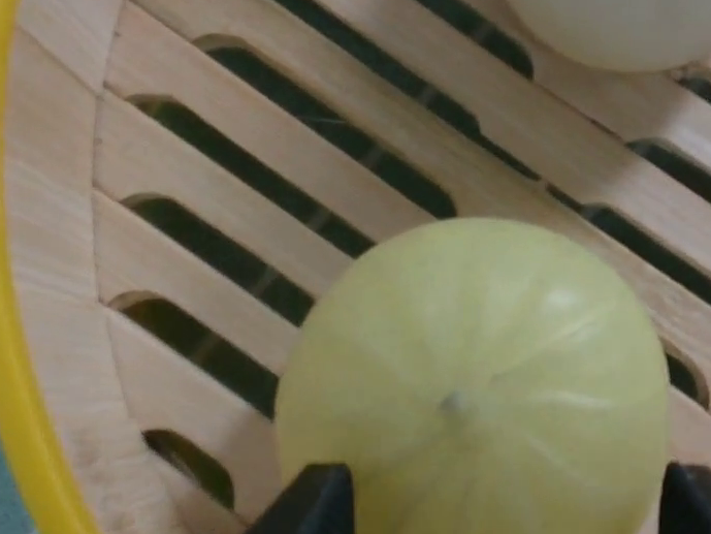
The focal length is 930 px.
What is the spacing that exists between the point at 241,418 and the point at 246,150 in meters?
0.04

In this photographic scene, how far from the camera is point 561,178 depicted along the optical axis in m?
0.14

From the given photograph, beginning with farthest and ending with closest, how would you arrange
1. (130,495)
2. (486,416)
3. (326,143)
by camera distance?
1. (326,143)
2. (130,495)
3. (486,416)

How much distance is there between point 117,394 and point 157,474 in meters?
0.01

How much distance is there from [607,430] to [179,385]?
0.07m

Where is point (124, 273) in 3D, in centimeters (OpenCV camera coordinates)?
(-3.4, 0.1, 14.3)

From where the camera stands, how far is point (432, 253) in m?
0.12

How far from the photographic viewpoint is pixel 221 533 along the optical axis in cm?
13.4

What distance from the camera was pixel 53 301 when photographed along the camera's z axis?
0.415 ft

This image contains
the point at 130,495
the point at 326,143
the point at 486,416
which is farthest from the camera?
the point at 326,143

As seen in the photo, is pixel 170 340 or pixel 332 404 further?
pixel 170 340

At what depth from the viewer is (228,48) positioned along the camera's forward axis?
0.16 metres

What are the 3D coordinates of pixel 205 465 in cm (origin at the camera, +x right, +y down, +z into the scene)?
(-2.2, 2.9, 14.0)

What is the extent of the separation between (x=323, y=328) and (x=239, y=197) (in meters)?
0.04

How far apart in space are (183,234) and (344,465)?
0.05 metres

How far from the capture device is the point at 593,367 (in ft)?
0.35

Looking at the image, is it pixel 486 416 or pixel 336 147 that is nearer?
pixel 486 416

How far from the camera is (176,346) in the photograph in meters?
0.14

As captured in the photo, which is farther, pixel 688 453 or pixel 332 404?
pixel 688 453

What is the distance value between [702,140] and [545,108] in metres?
0.03

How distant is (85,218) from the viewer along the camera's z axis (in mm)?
139

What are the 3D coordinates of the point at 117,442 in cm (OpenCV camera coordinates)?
(-3.2, 2.4, 13.0)

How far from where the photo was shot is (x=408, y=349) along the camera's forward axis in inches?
4.23
